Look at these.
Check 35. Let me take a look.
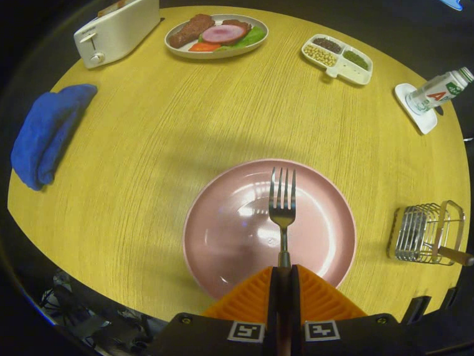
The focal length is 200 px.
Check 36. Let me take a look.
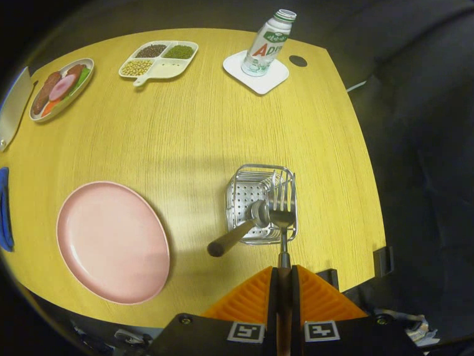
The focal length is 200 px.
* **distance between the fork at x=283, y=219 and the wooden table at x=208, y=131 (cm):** 25.8
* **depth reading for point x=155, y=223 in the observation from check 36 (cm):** 27.6
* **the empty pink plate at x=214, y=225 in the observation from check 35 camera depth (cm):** 23.5
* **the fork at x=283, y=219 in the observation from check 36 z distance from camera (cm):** 16.7
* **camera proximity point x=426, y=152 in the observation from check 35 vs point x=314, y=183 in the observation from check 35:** point x=314, y=183 in the observation from check 35
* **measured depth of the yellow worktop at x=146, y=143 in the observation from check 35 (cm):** 26.8
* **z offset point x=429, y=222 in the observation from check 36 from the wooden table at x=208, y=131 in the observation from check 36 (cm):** 10.4
